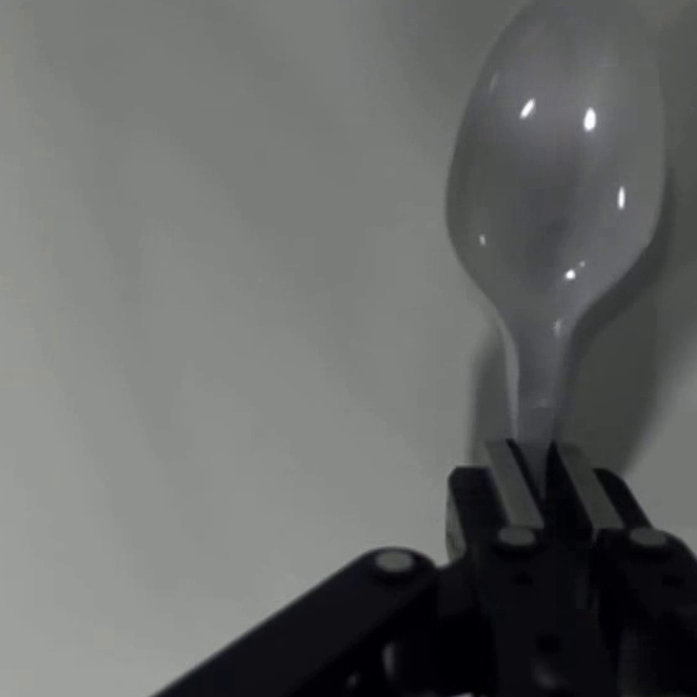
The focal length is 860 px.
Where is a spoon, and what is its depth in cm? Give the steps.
Location: (556, 173)
Opposite edges: (447, 195), (640, 259)
Span in pixels = sqrt((640 - 447)**2 + (259 - 195)**2) = 203 px
True span ~ 3.6 cm
Distance = focal length * true span / span in pixels = 860 * 3.6 / 203 = 15.3 cm
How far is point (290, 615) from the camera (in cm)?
10.9
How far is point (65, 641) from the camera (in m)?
0.193
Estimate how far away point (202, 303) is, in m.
0.169
